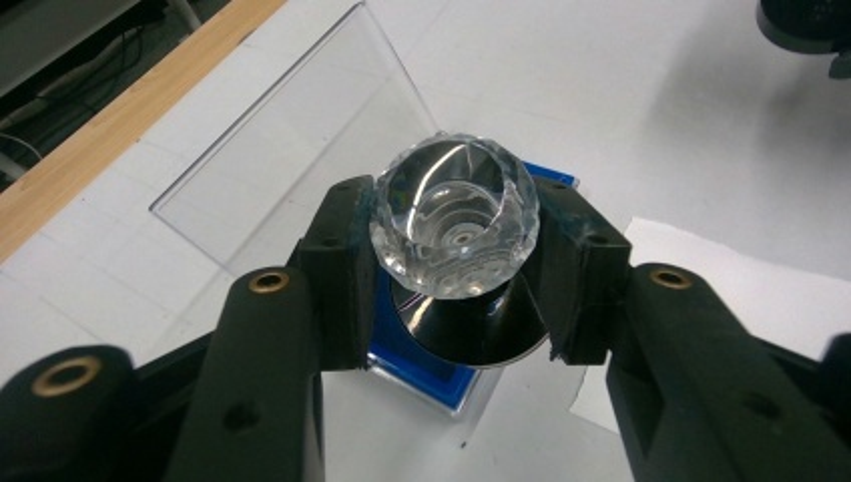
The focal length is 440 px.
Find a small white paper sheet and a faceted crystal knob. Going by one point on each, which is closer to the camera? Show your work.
Small white paper sheet: at (789, 304), depth ~ 19.4 cm
Faceted crystal knob: at (438, 221), depth ~ 9.7 cm
Comparison: 9.7 < 19.4
Closer: faceted crystal knob
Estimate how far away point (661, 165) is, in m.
0.244
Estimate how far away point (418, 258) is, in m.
0.094
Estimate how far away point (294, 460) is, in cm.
4.6
